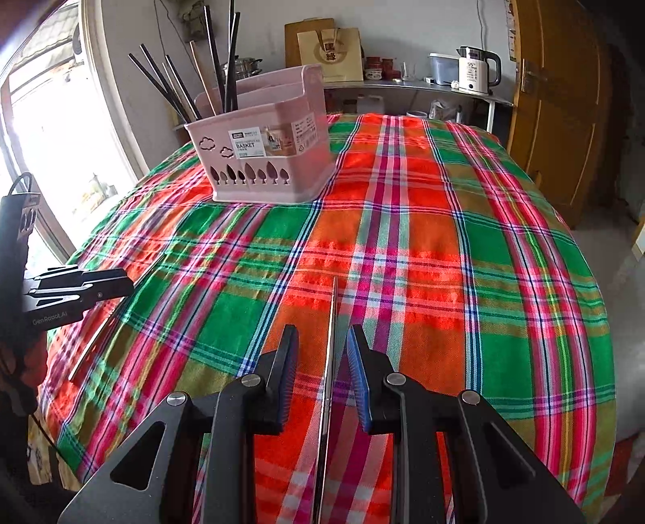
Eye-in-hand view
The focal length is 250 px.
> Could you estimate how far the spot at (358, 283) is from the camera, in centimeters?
17.2 centimeters.
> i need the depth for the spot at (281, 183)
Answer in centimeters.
24.3 centimeters.
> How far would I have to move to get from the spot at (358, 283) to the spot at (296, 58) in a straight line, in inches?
62.4 inches.
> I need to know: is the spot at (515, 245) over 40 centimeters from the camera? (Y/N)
N.
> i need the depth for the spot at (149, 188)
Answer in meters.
0.381 meters.
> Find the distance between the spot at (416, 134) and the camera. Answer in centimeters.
37.0 centimeters.
